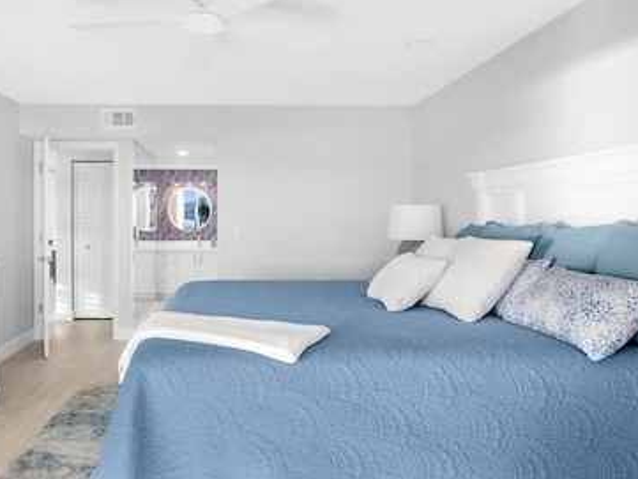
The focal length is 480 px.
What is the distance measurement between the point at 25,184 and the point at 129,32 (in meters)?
2.52

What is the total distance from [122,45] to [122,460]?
8.40 feet

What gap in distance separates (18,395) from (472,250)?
10.2 ft

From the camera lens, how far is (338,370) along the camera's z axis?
166 centimetres

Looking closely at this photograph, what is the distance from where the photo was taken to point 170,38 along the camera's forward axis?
286 cm

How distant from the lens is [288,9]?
257 cm

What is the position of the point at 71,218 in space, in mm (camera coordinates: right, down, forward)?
(-3031, -258, 5451)

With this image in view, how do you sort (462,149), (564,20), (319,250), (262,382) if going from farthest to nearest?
(319,250)
(462,149)
(564,20)
(262,382)

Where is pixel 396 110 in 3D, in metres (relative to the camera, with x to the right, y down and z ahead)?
(0.72, -1.29, 4.99)

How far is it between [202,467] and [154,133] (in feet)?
12.2

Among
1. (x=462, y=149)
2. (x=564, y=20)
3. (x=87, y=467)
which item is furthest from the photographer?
(x=462, y=149)

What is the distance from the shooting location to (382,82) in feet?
13.5

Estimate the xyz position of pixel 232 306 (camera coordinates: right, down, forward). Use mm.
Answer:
(-471, 351, 2514)

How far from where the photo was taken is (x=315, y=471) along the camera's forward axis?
62.6 inches

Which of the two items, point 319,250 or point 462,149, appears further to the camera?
point 319,250

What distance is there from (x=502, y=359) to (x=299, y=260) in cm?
324

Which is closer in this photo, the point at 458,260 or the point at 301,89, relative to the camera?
the point at 458,260

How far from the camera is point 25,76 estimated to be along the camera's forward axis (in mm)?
3429

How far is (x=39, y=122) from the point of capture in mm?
4276

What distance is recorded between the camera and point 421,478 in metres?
1.64

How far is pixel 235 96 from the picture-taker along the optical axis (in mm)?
4355

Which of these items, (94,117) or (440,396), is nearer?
(440,396)

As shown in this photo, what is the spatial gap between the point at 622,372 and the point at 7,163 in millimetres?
4567
